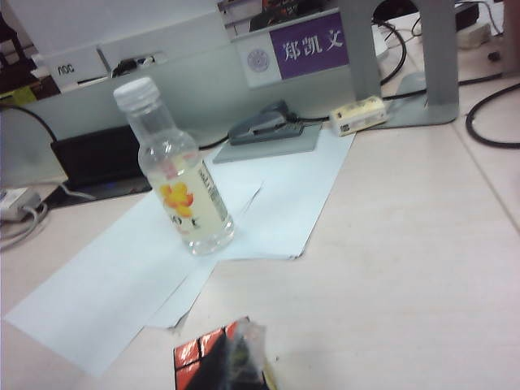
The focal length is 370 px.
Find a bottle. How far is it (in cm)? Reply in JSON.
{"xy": [172, 164], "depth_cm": 37.2}
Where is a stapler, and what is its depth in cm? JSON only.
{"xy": [273, 123], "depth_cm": 62.7}
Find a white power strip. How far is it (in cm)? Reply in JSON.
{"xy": [13, 199], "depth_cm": 65.5}
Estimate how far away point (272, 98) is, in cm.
64.6
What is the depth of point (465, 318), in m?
0.277
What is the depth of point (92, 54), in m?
0.858
